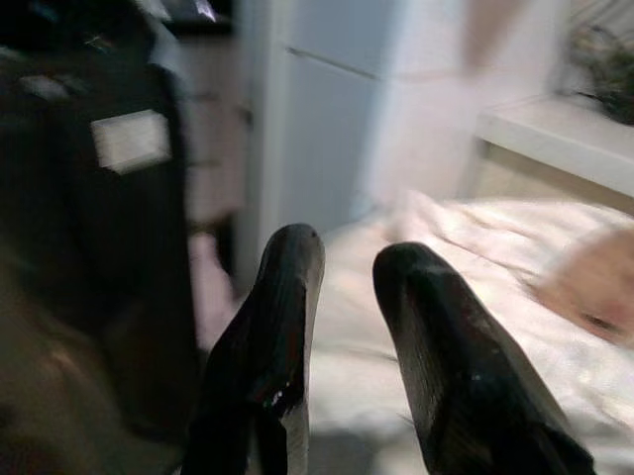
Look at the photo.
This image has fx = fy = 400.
Q: Could you work out the distance between the surface at (388, 108) and the surface at (42, 79)? In millimetres, please. Use a full sentence.
A: The surface at (42, 79) lies at a distance from the surface at (388, 108) of about 278 millimetres.
Q: The surface at (591, 419) is how far from the camera? In millimetres, please. Use a full sentence.
A: The depth of the surface at (591, 419) is 257 millimetres.
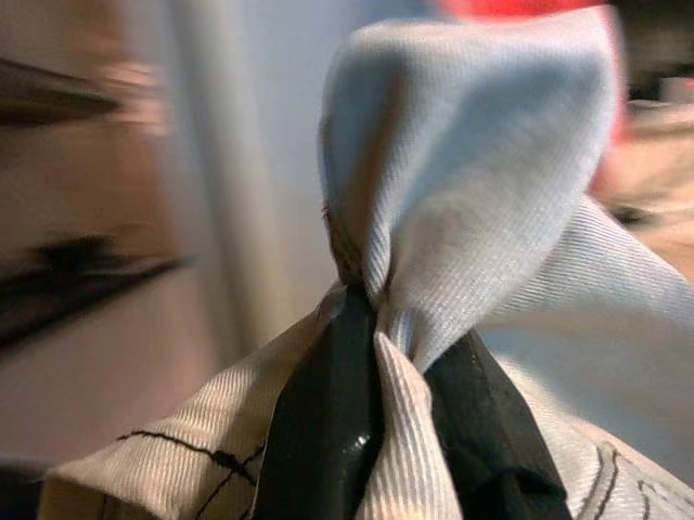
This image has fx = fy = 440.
Q: Could you work out the distance between the surface at (573, 198) and the surface at (483, 93)? In millimetres, please. Use a full sentence.
A: The surface at (483, 93) lies at a distance from the surface at (573, 198) of about 23 millimetres.
Q: The surface at (483, 93) is how far from the camera? In millimetres, please. Use a full sentence.
A: The depth of the surface at (483, 93) is 72 millimetres.
